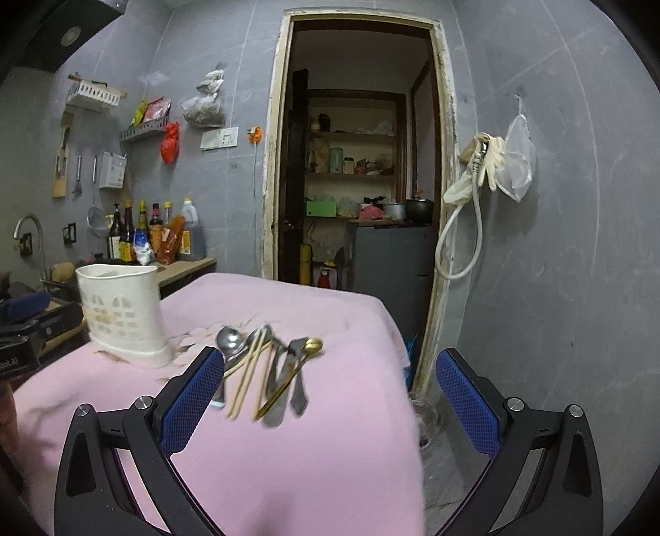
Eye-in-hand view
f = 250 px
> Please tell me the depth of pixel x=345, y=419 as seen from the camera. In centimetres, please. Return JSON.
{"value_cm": 22.0}
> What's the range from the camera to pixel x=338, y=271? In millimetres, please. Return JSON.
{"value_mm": 2007}
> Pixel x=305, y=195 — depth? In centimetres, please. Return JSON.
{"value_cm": 221.7}
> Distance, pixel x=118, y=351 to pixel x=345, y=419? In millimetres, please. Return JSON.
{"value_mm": 317}
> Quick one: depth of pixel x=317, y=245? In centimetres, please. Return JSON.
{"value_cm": 220.0}
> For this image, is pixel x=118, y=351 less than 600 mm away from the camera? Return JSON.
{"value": true}
